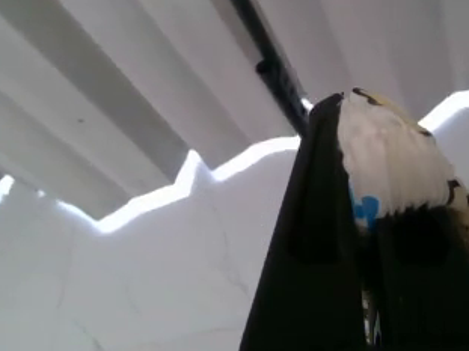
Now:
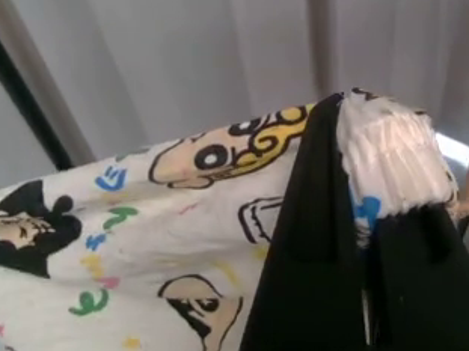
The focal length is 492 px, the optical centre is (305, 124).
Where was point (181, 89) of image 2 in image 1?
out of view
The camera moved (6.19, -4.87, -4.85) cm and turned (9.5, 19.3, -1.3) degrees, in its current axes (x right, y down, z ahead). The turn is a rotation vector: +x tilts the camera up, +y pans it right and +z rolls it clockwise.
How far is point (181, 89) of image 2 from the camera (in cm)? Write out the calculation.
Match in image 1: out of view, so can't triangulate
Depth ≈ 107.3 cm
